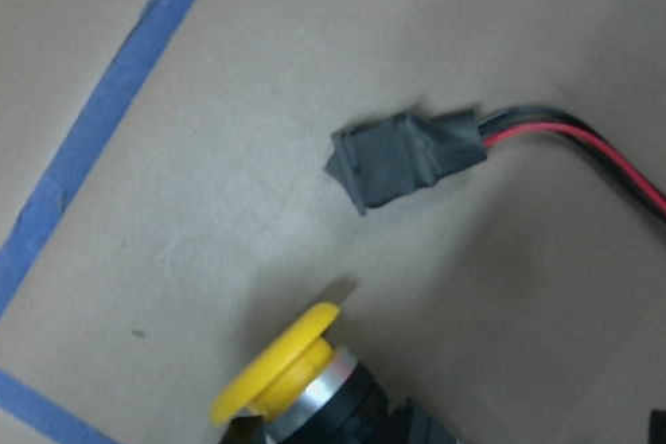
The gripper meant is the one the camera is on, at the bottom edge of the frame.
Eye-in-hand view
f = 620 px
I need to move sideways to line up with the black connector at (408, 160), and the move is 0.012 meters left.
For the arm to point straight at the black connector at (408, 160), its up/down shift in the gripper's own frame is 0.069 meters up.
